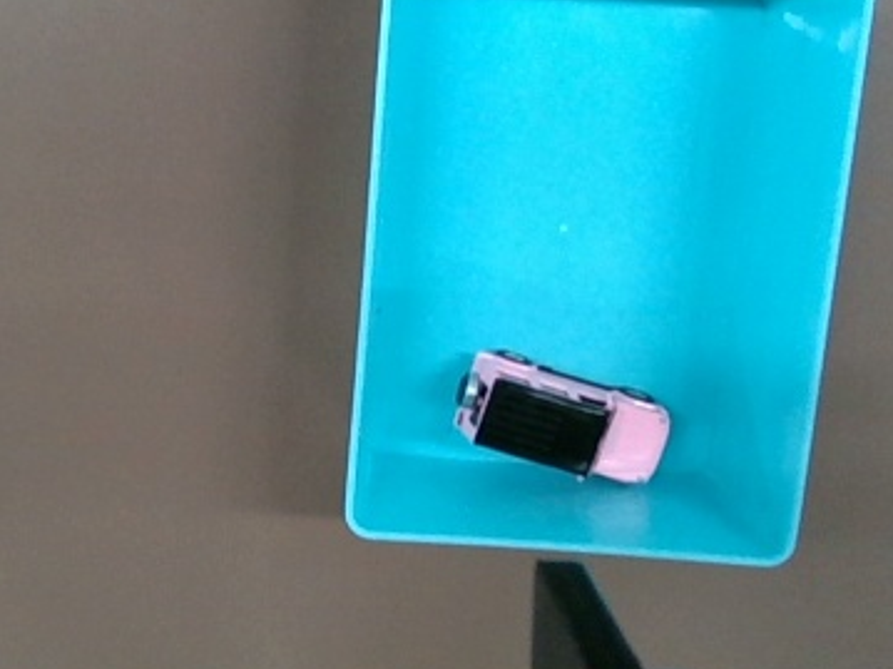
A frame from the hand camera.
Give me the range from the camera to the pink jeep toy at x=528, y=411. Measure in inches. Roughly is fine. Around 21 in.
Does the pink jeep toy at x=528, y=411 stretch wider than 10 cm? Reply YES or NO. NO.
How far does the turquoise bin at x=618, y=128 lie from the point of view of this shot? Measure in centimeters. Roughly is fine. Around 56 cm.
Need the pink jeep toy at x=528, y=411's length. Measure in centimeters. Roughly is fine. Around 12 cm.
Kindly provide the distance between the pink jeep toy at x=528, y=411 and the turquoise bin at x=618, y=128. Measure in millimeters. Around 172 mm.
